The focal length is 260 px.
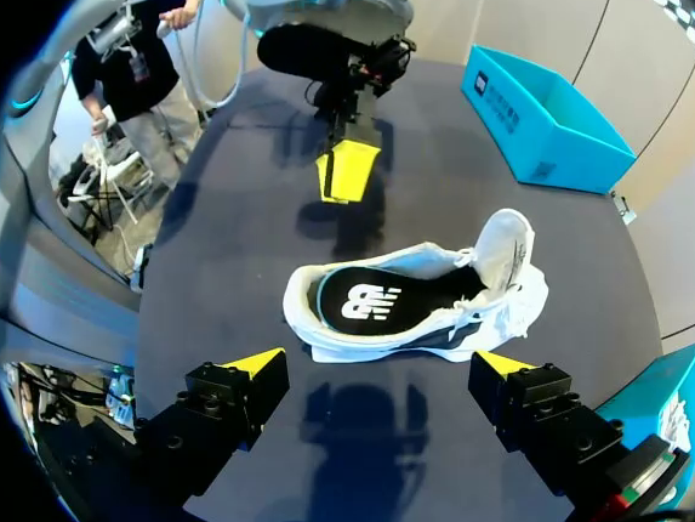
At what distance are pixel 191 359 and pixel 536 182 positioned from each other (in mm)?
615

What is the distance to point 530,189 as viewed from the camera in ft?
1.173

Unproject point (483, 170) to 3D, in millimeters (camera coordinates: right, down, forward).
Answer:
(232, -159, 378)

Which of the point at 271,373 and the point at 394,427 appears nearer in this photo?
the point at 271,373

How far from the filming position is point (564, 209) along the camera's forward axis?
0.338 metres

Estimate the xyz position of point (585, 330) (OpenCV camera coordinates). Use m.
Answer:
(0.347, 0.106, 0.244)

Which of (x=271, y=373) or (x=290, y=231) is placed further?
(x=290, y=231)

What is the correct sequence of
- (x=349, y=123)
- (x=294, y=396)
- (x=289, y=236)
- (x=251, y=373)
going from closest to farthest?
1. (x=251, y=373)
2. (x=349, y=123)
3. (x=294, y=396)
4. (x=289, y=236)

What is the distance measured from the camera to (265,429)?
23.2 centimetres

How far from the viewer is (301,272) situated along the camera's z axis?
18.8 cm

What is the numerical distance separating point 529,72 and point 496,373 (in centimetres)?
78.4

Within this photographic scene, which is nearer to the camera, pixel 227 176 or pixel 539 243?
pixel 539 243

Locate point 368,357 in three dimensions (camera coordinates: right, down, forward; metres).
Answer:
(0.020, 0.102, 0.256)

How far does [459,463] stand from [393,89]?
2.347 ft

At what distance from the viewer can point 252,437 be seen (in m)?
0.068

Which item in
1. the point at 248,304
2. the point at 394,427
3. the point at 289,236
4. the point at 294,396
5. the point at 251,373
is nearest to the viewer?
the point at 251,373

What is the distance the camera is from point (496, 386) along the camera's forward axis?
0.235ft

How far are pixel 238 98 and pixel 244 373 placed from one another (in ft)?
2.330

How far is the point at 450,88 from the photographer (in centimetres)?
51.9

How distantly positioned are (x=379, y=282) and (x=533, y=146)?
35.0 cm

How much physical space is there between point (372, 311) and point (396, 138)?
13.36 inches

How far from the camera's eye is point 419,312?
0.691 ft

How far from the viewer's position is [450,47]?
1106mm
